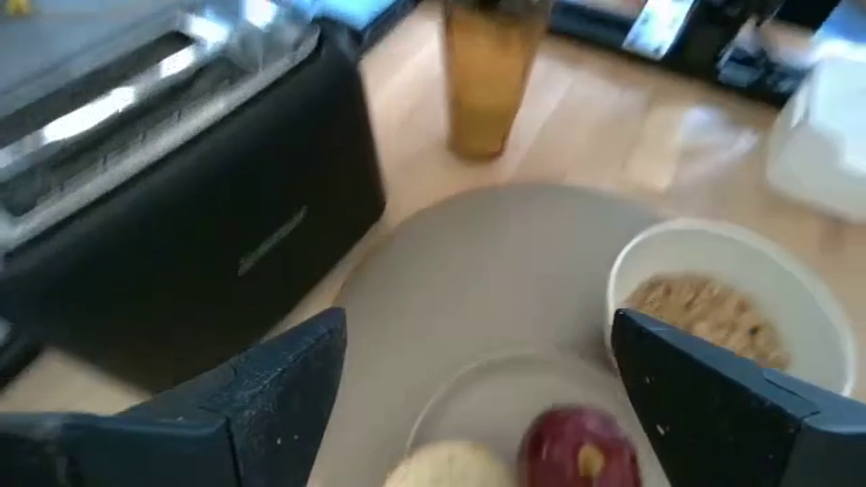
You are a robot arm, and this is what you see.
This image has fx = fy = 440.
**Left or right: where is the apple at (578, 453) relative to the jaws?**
It's right for the apple at (578, 453).

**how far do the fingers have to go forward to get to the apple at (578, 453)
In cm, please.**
8.5 cm more.

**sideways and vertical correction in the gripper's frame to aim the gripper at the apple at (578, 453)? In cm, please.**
Go 6.5 cm to the right and 12.7 cm down.

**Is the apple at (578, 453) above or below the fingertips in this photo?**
In the photo, the apple at (578, 453) is below the fingertips.

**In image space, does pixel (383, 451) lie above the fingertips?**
No.

